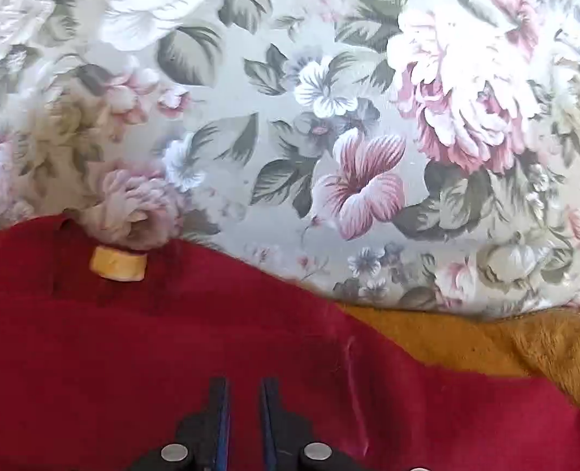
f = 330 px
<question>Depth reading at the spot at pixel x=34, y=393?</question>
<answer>Somewhere near 0.126 metres.</answer>
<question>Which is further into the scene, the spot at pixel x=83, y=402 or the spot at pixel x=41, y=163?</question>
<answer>The farther one is the spot at pixel x=41, y=163.</answer>
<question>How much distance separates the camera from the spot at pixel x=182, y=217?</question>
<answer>The depth is 0.214 metres.</answer>
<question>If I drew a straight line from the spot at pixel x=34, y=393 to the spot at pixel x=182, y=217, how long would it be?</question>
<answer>Roughly 0.144 metres.</answer>
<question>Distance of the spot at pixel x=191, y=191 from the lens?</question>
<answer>Around 0.208 metres.</answer>
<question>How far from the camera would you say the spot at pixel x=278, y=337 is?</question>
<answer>The depth is 0.176 metres.</answer>
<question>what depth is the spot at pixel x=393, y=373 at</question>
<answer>The camera is 0.160 metres from the spot at pixel x=393, y=373.</answer>
